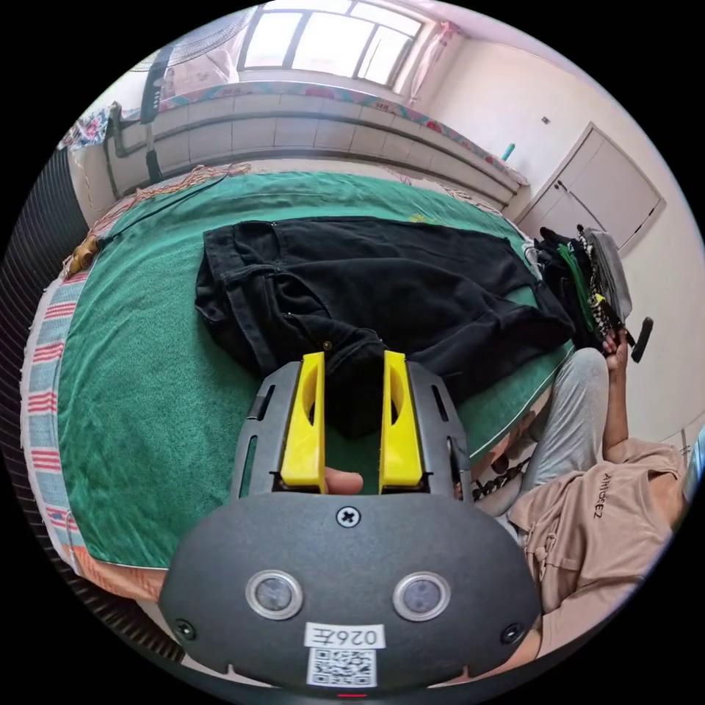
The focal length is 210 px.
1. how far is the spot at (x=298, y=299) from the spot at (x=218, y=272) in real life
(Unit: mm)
143 mm.
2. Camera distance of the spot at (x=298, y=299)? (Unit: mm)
229 mm.
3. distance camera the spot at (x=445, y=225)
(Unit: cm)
55.4 cm.
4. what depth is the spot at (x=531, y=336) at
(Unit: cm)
39.6 cm.
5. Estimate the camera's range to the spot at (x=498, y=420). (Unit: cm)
28.9 cm.
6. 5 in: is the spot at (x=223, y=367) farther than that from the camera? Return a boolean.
True
